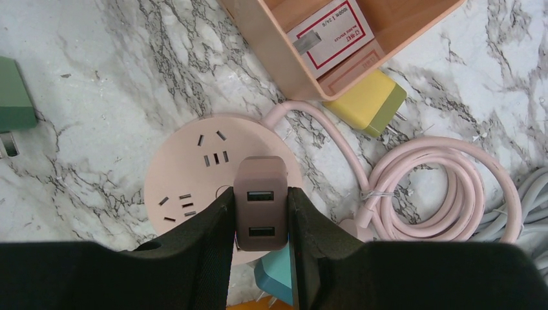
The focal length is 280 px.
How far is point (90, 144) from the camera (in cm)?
19.9
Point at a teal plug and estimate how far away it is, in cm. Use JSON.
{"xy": [17, 117], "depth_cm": 17.3}
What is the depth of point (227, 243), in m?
0.122
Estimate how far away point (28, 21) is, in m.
0.178
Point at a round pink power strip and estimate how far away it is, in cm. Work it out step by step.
Location: (200, 155)
Endpoints: (144, 189), (284, 142)
Span in the image = √((284 − 144)² + (189 − 142)²) = 148 px
Physical span ≈ 9.7 cm
Depth = focal length × physical span / span in the image = 280 × 9.7 / 148 = 18.4 cm
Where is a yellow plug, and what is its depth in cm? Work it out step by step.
Location: (368, 106)
Endpoints: (351, 125), (388, 76)
Span in the image = √((388 − 351)² + (125 − 76)²) = 61 px
Physical span ≈ 4.2 cm
Depth = focal length × physical span / span in the image = 280 × 4.2 / 61 = 19.3 cm
